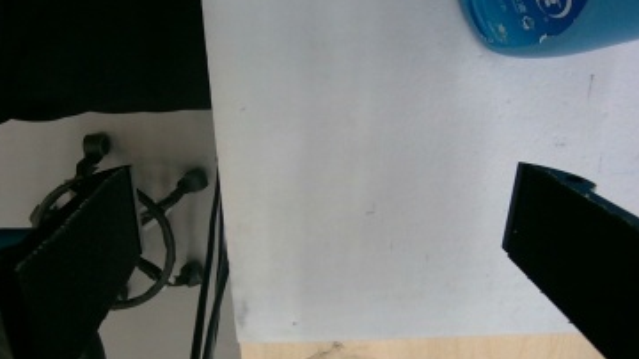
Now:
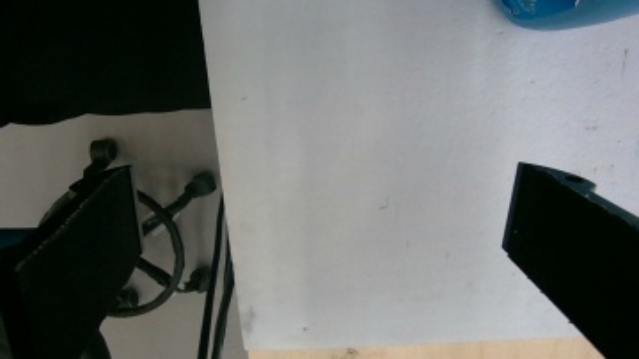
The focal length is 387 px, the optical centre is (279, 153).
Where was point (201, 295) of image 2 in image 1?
[191, 290]
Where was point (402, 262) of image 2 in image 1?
[385, 263]
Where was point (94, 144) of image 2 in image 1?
[88, 139]
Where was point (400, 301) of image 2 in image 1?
[383, 299]
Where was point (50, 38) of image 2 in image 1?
[56, 42]
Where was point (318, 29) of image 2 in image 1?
[314, 47]
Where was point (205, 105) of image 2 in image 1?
[202, 107]
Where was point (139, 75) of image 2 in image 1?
[141, 80]
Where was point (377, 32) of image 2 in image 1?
[368, 52]
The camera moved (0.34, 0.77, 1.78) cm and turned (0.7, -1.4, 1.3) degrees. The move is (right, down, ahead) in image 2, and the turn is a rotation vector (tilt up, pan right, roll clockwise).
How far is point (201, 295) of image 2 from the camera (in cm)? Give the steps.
Same point in image 1: (191, 290)
Lens distortion: small
Corrected for the turn = (191, 290) rotated by (-0.7, 1.4, -1.3) degrees = (204, 296)
Parallax in x = 204 − 201 = 3 px, too small to triangulate
Estimated depth ≈ 97.9 cm
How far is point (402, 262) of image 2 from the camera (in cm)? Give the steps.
Same point in image 1: (385, 263)
Lens distortion: small
Corrected for the turn = (385, 263) rotated by (-0.7, 1.4, -1.3) degrees = (398, 266)
Parallax in x = 398 − 402 = -4 px, too small to triangulate
Estimated depth ≈ 24.7 cm
